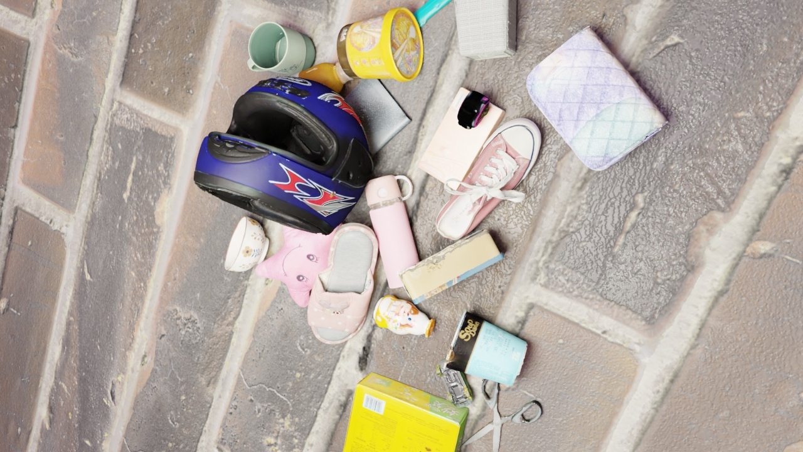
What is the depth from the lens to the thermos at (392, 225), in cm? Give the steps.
Edges: (387, 175), (396, 288)
True span across the line of sight ≈ 20.6 cm
Span in the image = √((396 − 387)² + (288 − 175)²) = 113 px
Focal length ≈ 580 px
Depth = focal length × true span ÷ span in the image = 580 × 20.6 ÷ 113 = 105.7 cm
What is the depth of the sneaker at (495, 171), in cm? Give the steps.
Edges: (540, 131), (440, 234)
True span across the line of sight ≈ 23.4 cm
Span in the image = √((540 − 440)² + (234 − 131)²) = 144 px
Depth = focal length × true span ÷ span in the image = 580 × 23.4 ÷ 144 = 94.2 cm
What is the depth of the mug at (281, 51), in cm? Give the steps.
Edges: (247, 49), (315, 49)
True span across the line of sight ≈ 12.5 cm
Span in the image = 315 − 247 = 68 px
Depth = focal length × true span ÷ span in the image = 580 × 12.5 ÷ 68 = 106.6 cm
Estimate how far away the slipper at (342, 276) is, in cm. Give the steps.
Edges: (360, 223), (328, 343)
True span across the line of sight ≈ 22.9 cm
Span in the image = √((360 − 328)² + (343 − 223)²) = 124 px
Depth = focal length × true span ÷ span in the image = 580 × 22.9 ÷ 124 = 107.1 cm
